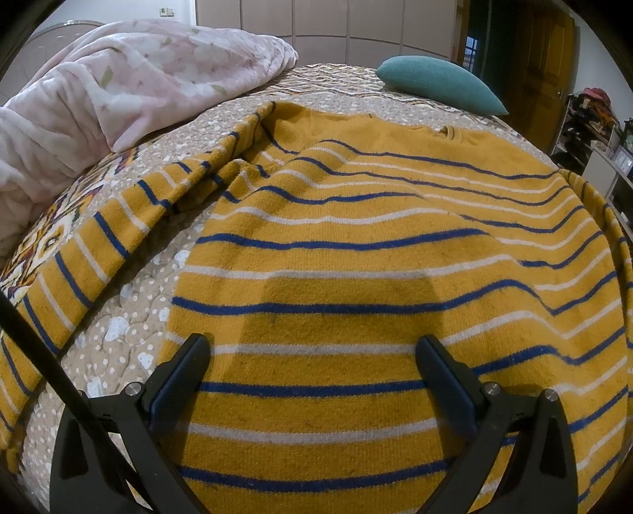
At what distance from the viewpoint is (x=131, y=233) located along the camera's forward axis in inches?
4.80

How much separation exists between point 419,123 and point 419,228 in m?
0.325

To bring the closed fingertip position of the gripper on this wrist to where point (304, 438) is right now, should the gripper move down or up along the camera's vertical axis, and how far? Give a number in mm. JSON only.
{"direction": "down", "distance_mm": 31}

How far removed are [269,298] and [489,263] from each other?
0.119 metres

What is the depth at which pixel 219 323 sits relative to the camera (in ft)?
0.347

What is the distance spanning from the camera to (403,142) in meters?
0.221

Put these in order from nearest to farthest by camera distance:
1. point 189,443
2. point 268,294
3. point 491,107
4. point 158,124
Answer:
point 189,443 < point 268,294 < point 158,124 < point 491,107

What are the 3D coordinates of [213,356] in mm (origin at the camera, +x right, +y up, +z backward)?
(-44, -39, -96)

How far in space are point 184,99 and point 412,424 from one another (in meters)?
0.535

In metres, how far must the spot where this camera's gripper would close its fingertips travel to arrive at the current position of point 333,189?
0.094

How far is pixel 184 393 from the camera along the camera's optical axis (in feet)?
0.250

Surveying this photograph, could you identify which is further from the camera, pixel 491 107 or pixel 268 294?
pixel 491 107

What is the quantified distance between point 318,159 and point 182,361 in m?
0.168

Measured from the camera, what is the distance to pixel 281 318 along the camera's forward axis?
0.335 feet

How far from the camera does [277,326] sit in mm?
100

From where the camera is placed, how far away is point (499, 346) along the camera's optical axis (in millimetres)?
85

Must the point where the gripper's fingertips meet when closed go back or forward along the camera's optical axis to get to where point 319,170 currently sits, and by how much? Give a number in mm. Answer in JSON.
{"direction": "forward", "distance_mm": 45}

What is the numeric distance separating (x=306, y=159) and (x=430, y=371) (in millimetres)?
166

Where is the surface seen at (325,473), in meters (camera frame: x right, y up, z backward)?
(0.005, -0.079, -0.068)

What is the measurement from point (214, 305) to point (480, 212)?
0.630 ft

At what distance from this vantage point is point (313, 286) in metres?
0.110

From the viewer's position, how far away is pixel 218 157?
170 mm

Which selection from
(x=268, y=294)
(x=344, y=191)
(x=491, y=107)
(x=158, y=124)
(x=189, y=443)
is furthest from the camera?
(x=491, y=107)

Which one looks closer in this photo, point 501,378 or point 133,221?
point 501,378

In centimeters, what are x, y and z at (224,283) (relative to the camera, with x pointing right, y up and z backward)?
(-4.5, -0.8, -11.9)

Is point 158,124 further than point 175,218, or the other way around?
point 158,124

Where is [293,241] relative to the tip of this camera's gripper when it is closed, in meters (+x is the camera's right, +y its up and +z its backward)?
(-0.011, 0.049, -0.001)
